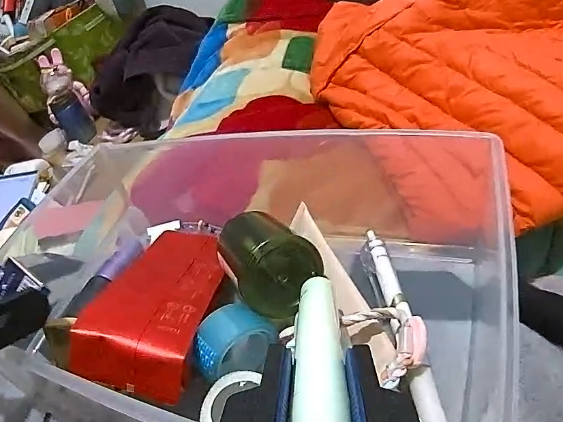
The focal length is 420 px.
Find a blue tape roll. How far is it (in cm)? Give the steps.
Location: (236, 337)
Edge pixels: (226, 305), (241, 369)
Span in pixels = √((241 − 226)² + (369 − 305)²) = 66 px
Real span ≈ 2.9 cm
Distance = focal length × real span ÷ span in pixels = 420 × 2.9 ÷ 66 = 18.5 cm
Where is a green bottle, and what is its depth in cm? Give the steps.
Location: (270, 260)
Edge pixels: (241, 296), (289, 229)
Span in pixels = √((289 − 241)² + (296 − 229)²) = 82 px
Real span ≈ 3.7 cm
Distance = focal length × real span ÷ span in pixels = 420 × 3.7 ÷ 82 = 19.0 cm
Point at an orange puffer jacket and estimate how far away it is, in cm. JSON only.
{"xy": [531, 60], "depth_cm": 34.5}
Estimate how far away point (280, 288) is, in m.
0.186
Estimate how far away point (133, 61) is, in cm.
79.5
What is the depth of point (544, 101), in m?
0.323
